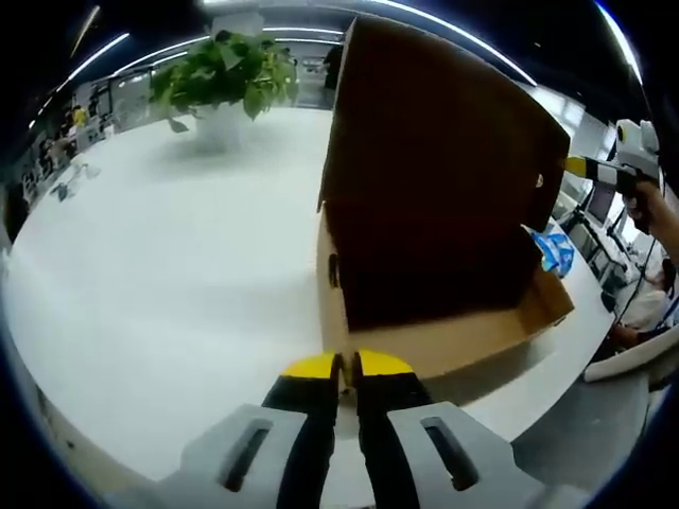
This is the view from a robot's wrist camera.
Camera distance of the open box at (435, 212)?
about 0.217 metres
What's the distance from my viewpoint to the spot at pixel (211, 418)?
about 0.123 metres
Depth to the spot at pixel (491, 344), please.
about 0.205 metres
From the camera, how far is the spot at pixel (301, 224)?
about 0.308 metres
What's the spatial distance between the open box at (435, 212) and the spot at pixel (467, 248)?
about 0.085 metres
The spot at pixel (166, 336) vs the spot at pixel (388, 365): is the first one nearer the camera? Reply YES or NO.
NO
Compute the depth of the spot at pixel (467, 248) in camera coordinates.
about 0.260 metres
